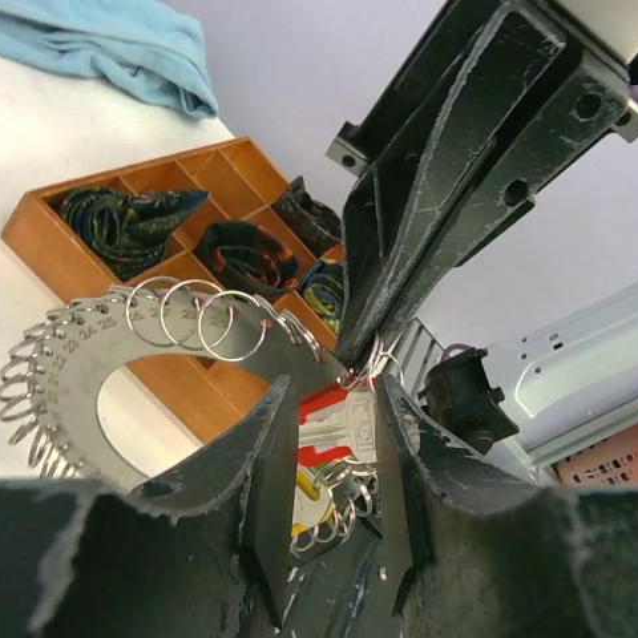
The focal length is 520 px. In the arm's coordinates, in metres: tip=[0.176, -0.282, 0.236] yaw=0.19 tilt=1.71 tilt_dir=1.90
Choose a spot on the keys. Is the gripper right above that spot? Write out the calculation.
Keys: pixel (343, 424)
Spot straight below the gripper: (23, 619)
Gap right in the image ≈ 0.024 m
Gap up in the image ≈ 0.013 m
Image right, in the arm's axes = (cos(yaw), sin(yaw)) = (cos(0.19), sin(0.19)) = (0.982, 0.189)
Image up, in the arm's axes = (-sin(yaw), cos(yaw)) = (-0.189, 0.982)
Move = gap right * image right + gap up * image up = 0.024 * (0.982, 0.189) + 0.013 * (-0.189, 0.982) = (0.021, 0.017) m
New position = tip + move = (0.176, -0.282) + (0.021, 0.017) = (0.197, -0.265) m
Distance to move = sqrt(0.021^2 + 0.017^2) = 0.027 m
Lined up (within 0.02 m)? 0.027 >= 0.02, so no
